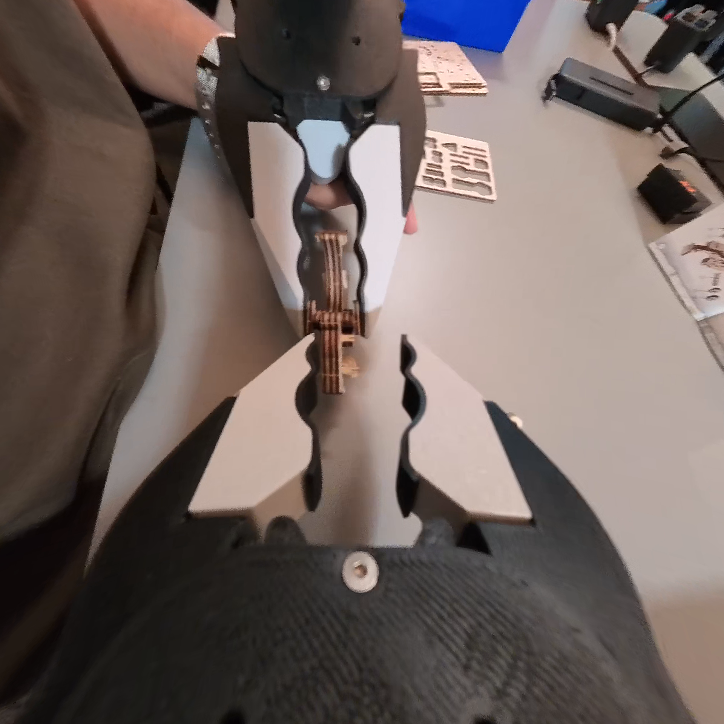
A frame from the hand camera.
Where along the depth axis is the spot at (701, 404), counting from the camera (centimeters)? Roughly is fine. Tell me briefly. The spot at (701, 404) has a depth from the camera of 23 centimeters.
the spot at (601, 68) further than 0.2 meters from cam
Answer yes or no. yes
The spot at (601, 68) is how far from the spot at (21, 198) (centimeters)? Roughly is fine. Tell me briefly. The spot at (21, 198) and the spot at (601, 68) sit about 70 centimeters from each other.
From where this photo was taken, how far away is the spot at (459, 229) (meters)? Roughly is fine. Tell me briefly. The spot at (459, 229) appears at a camera distance of 0.27 meters.
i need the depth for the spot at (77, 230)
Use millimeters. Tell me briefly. The distance between the lens and the spot at (77, 230) is 159 millimeters.
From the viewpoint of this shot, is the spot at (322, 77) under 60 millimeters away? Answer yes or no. no
